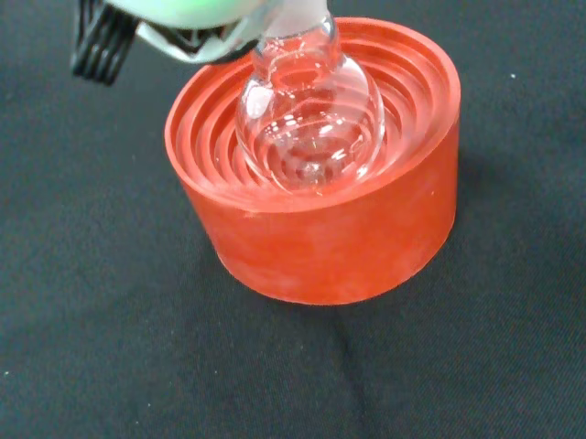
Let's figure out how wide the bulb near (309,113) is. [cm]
4.7 cm
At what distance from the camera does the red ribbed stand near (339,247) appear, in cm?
16.2 cm
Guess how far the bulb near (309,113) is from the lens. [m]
0.171 m
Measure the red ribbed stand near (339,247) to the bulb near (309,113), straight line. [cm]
4.2 cm
